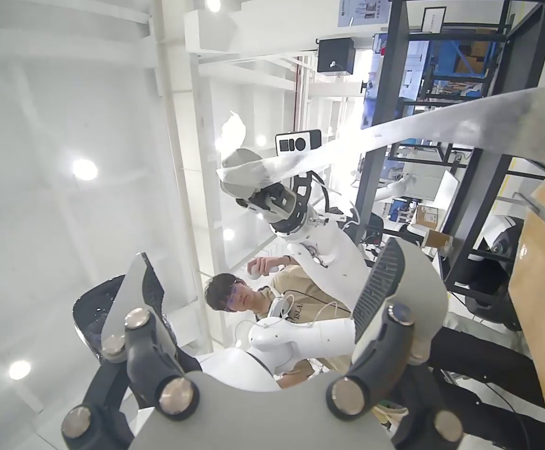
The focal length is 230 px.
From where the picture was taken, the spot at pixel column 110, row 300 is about 46.0 centimeters away.
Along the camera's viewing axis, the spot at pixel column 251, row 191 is 27.4 centimeters out.
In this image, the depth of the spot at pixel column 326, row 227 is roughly 39.9 centimeters.
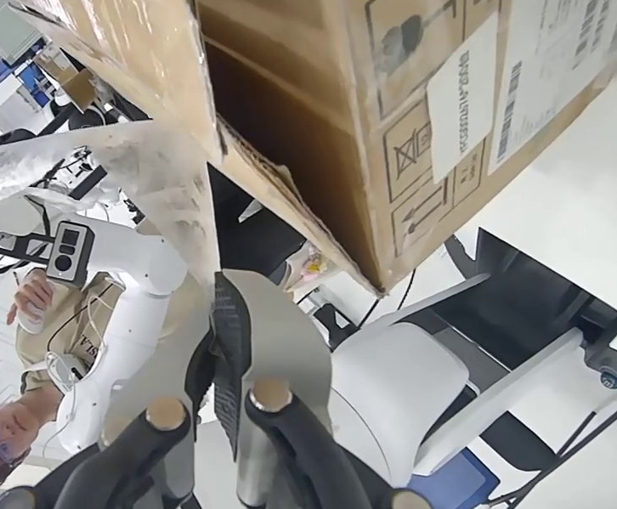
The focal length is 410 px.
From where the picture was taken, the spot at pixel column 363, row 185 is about 13.3 centimeters away.
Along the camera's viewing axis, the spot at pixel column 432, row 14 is 10.6 centimeters out.
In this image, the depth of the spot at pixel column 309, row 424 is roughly 7.6 centimeters.
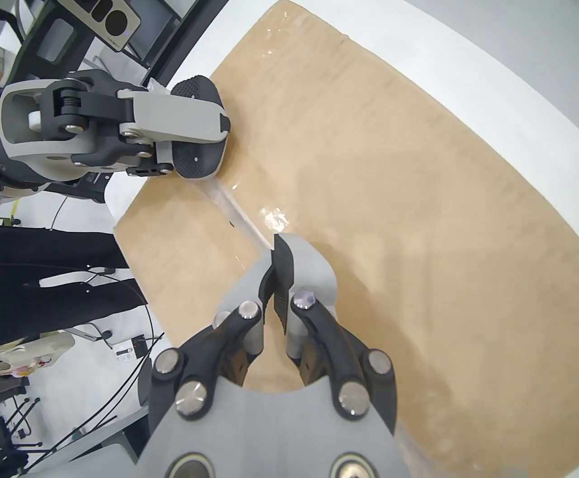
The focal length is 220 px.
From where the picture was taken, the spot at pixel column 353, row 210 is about 11.9 centimeters away.
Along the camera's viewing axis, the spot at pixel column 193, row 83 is 13.4 centimeters out.
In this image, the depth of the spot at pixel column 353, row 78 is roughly 12.1 centimeters.
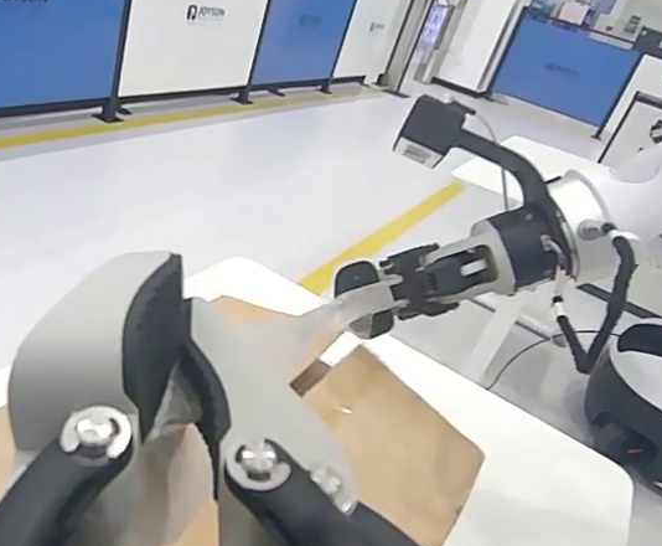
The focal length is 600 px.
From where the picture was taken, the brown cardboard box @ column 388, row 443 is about 39.9 centimeters away.
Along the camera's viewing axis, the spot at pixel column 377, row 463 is 37.9 centimeters out.
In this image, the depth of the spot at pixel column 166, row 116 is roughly 348.1 centimeters.
